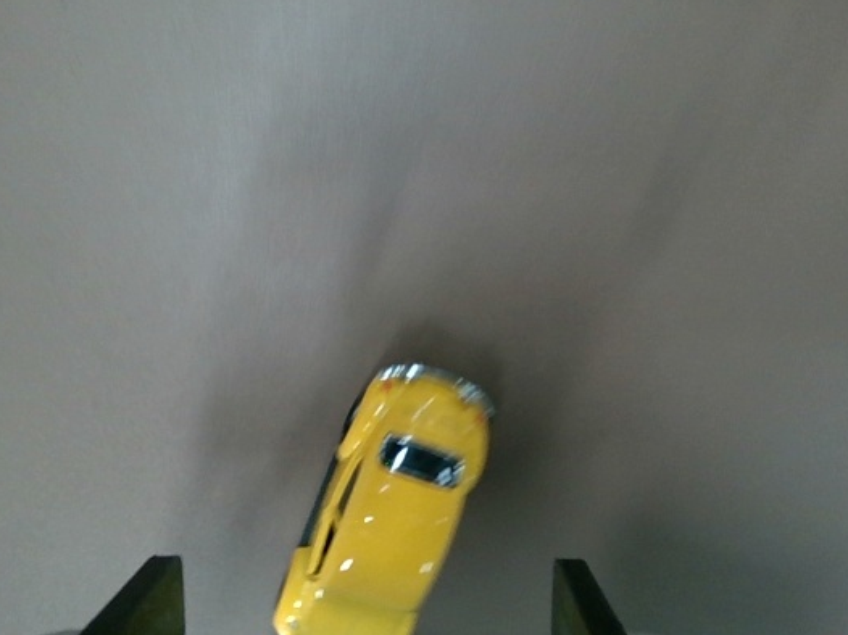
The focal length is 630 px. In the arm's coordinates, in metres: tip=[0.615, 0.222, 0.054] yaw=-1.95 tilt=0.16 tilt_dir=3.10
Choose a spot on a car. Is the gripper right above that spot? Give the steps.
Car: at (410, 456)
Going straight down, the gripper lands at: (370, 536)
Error right in the picture: about 0.012 m
Error up in the picture: about 0.023 m
Picture right, in the arm's axes = (cos(yaw), sin(yaw)) = (cos(-1.95), sin(-1.95)) = (-0.370, -0.929)
Picture up, in the arm's axes = (-sin(yaw), cos(yaw)) = (0.929, -0.370)
Move = error right * picture right + error up * picture up = 0.012 * (-0.370, -0.929) + 0.023 * (0.929, -0.370) = (0.017, -0.020) m
Target = tip + move = (0.615, 0.222) + (0.017, -0.020) = (0.632, 0.202) m
Length of the move = sqrt(0.017^2 + (-0.020)^2) = 0.026 m
Lined up (within 0.02 m)? 0.026 >= 0.02, so no
